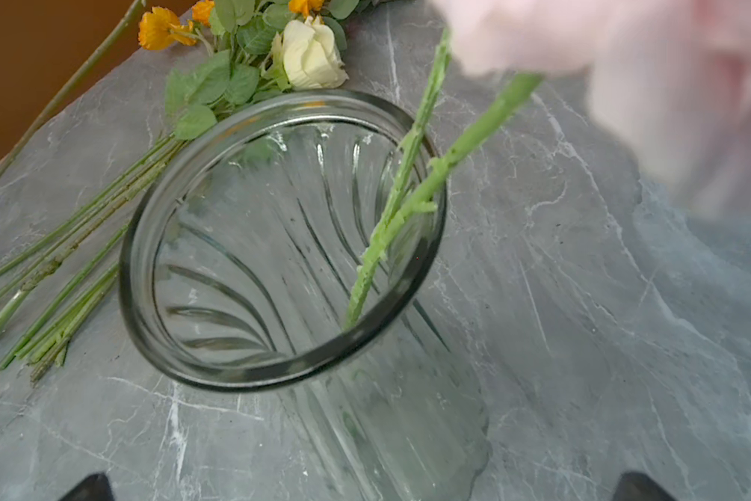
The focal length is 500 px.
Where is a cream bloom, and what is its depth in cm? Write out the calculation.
Pixel: (308, 40)
Edge pixels: (283, 63), (335, 47)
Apparent span = √((335 − 283)² + (63 − 47)²) = 54 px
True span ≈ 5.2 cm
Depth = focal length × true span / apparent span = 500 × 5.2 / 54 = 48.1 cm
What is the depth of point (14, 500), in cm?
34.7
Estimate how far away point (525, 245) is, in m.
0.371
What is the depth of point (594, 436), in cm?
28.9
